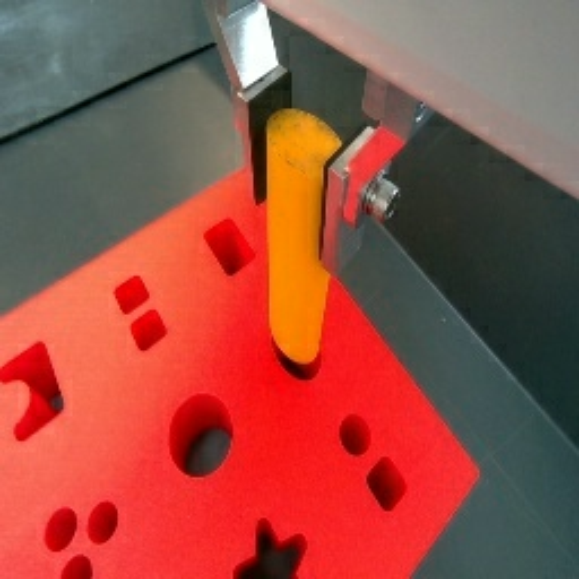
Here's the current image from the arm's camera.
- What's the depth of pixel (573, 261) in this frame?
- ~231 mm
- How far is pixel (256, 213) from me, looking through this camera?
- ~269 mm
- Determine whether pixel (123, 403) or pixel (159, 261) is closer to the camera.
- Pixel (123, 403)
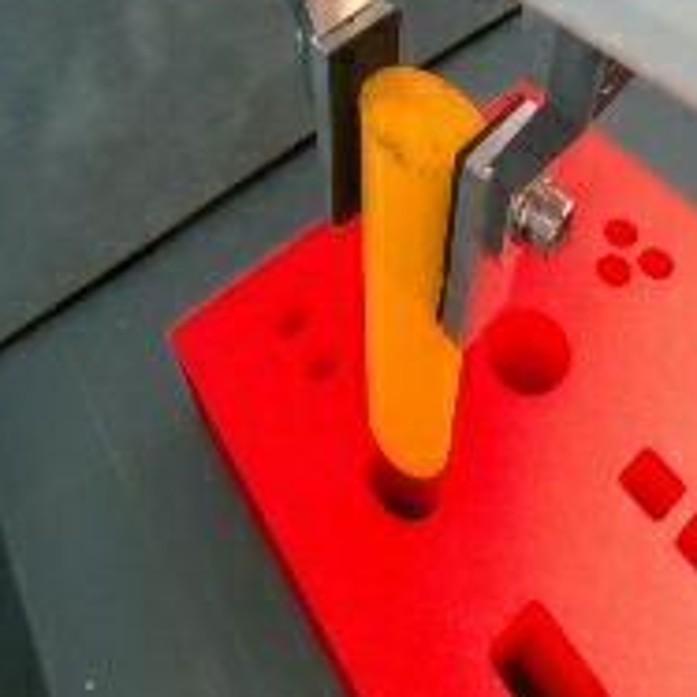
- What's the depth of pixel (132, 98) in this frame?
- ~355 mm
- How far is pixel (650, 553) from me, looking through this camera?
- ~198 mm
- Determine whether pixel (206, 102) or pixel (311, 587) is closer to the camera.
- Pixel (311, 587)
